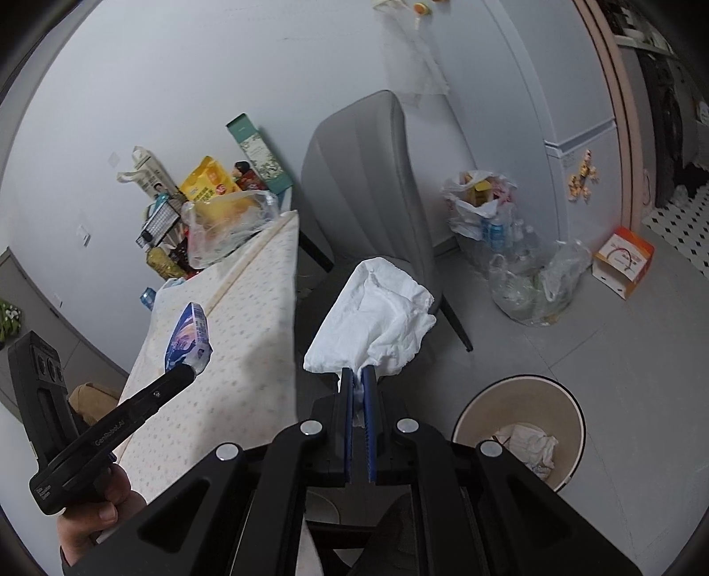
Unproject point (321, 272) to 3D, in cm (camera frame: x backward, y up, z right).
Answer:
(-126.0, 14.8, -15.6)

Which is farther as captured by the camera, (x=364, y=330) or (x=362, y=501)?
(x=362, y=501)

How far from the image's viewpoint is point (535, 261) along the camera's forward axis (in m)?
0.85

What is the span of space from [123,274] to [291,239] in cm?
124.1

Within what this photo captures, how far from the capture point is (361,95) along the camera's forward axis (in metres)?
0.81

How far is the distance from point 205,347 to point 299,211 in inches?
38.52

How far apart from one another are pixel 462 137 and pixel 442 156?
139 mm

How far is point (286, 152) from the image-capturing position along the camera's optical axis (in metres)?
0.92

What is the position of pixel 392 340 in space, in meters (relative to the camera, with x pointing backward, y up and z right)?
(-0.130, -0.018, 0.018)

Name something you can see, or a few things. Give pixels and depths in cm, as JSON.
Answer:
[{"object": "crumpled white tissue", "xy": [377, 321], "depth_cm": 13.2}, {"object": "round bin", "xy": [572, 426], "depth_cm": 32.4}, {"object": "grey chair", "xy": [368, 177], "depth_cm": 67.3}]

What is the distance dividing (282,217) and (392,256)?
369 millimetres

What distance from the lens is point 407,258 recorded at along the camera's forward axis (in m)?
0.75

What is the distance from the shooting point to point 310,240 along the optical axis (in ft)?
3.54

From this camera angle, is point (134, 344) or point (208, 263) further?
point (134, 344)

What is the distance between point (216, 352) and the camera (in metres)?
0.37

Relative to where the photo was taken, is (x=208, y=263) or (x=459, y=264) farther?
(x=459, y=264)

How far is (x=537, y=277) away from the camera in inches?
30.37

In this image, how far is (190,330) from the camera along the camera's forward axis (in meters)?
0.20
